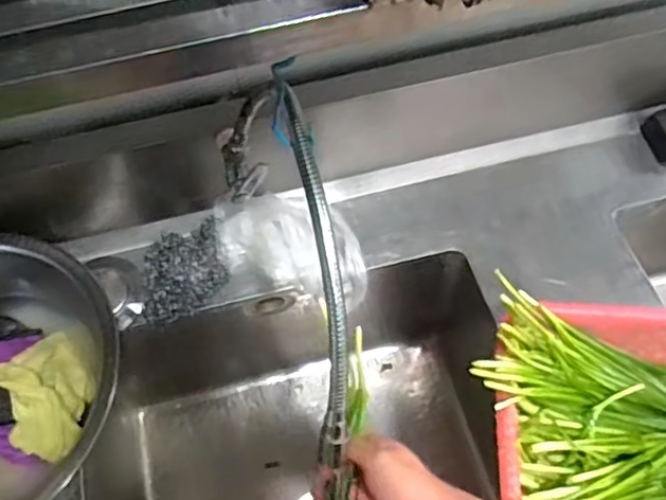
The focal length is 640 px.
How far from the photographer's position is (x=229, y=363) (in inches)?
39.61

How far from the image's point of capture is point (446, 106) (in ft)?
3.03

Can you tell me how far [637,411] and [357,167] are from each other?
0.46 metres

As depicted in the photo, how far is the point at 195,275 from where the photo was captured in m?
0.77

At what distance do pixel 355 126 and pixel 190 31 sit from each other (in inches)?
22.12

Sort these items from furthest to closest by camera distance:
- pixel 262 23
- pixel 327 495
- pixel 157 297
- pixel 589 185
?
pixel 589 185 > pixel 157 297 > pixel 327 495 > pixel 262 23

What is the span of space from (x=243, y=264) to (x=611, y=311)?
1.394 ft

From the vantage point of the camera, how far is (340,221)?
838 mm

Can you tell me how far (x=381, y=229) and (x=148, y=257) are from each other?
12.05 inches

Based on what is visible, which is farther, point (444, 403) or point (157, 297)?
point (444, 403)

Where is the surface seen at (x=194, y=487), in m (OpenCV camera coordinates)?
(-0.207, 0.354, 0.950)

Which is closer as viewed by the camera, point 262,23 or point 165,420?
point 262,23

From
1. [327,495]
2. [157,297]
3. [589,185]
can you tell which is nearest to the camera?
[327,495]

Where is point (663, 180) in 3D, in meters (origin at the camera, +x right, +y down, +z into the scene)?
(0.444, -0.094, 0.899)

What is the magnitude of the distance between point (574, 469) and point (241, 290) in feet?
1.39

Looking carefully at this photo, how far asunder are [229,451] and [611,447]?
22.06 inches

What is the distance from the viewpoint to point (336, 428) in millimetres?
508

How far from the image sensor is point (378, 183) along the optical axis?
0.90 metres

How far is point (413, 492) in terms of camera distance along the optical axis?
50.6 centimetres

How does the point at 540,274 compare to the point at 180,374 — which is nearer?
the point at 540,274

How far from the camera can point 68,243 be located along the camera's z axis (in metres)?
0.82

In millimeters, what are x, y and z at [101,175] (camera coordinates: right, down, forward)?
(-298, -96, 803)

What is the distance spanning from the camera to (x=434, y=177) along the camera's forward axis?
0.91 m
